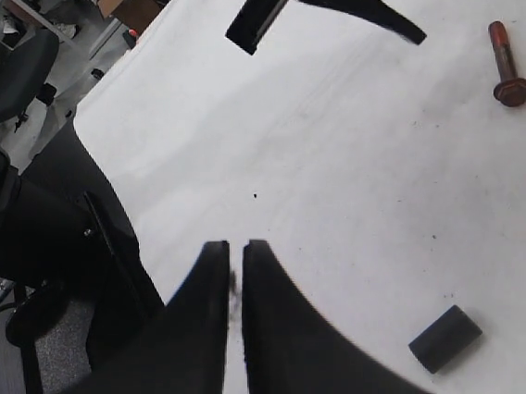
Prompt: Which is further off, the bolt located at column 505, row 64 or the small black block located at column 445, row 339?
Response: bolt

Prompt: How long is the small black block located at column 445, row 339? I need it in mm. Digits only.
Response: 34

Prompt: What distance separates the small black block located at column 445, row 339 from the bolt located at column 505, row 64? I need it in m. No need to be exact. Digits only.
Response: 0.18

